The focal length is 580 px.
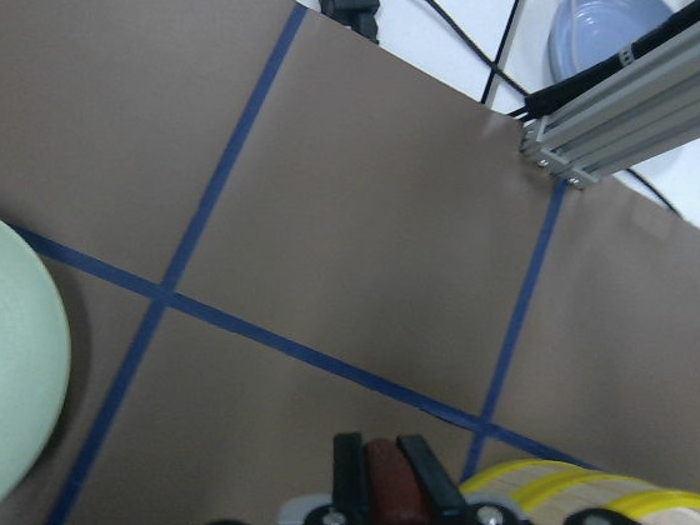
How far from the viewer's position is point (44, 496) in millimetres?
325

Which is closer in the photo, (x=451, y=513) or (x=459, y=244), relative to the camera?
(x=451, y=513)

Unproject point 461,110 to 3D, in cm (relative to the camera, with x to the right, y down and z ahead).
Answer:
(8.9, -12.2, 46.4)

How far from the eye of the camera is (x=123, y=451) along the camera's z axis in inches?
13.50

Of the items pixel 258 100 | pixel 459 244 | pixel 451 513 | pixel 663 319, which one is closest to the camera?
pixel 451 513

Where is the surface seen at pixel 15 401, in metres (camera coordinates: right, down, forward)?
(-0.189, 0.079, 0.323)

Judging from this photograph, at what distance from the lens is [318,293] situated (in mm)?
400

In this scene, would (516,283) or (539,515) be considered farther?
(516,283)

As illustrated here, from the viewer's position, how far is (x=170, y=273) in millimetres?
370

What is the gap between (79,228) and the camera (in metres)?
0.36

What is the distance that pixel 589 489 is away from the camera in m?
0.36

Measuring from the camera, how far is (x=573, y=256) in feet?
1.56

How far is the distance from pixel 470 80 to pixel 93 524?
443 millimetres

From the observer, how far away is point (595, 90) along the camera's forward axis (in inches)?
14.89

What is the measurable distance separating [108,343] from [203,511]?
118mm

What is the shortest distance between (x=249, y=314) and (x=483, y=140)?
23.4 centimetres

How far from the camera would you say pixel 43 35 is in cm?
36.8

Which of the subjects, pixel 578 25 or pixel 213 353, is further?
pixel 578 25

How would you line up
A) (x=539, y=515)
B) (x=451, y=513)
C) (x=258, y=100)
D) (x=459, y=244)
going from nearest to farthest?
(x=451, y=513), (x=539, y=515), (x=258, y=100), (x=459, y=244)

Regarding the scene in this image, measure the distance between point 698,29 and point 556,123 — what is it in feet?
0.41

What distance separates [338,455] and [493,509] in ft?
0.14

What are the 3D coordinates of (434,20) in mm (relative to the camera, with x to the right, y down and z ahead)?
(76, -217, 520)

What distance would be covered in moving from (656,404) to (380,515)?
43.9 centimetres
